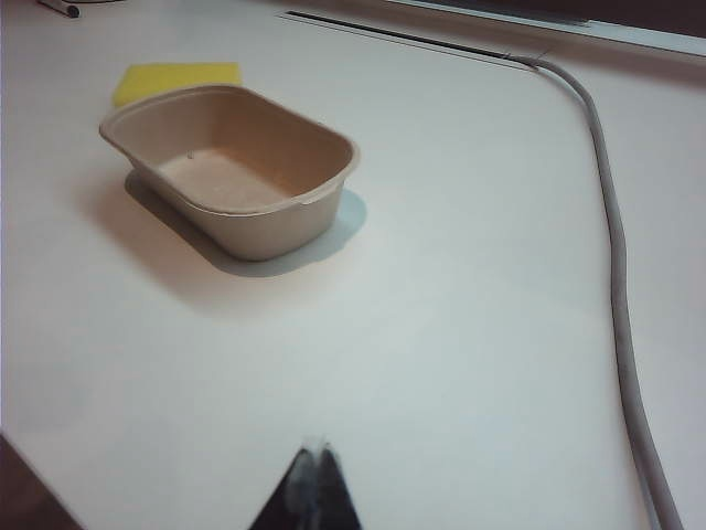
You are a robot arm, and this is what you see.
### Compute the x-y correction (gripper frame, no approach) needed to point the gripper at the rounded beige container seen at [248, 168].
Shift 8.3 centimetres to the left and 5.9 centimetres down.

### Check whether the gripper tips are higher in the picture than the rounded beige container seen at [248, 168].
No.

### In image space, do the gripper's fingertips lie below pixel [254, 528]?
No.

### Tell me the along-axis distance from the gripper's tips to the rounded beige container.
30.7 centimetres forward.

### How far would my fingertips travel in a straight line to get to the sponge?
Something like 44.8 centimetres.

